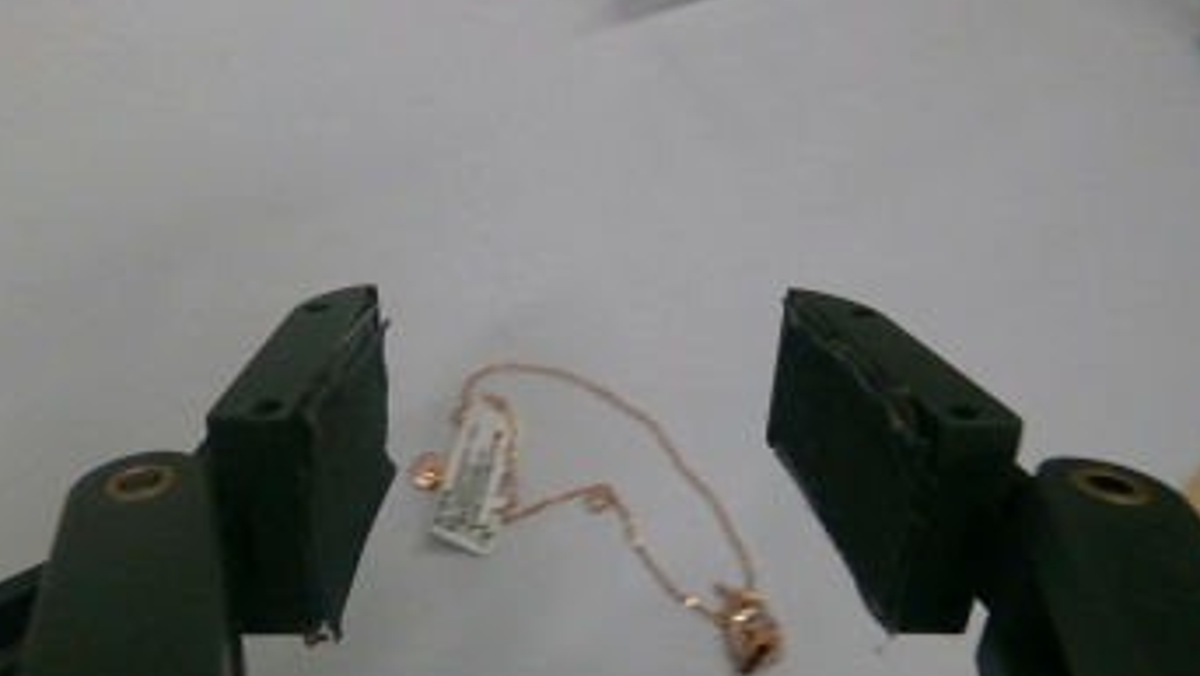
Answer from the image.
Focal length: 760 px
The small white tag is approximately 1.2 centimetres in width.
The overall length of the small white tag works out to 3.0 centimetres.
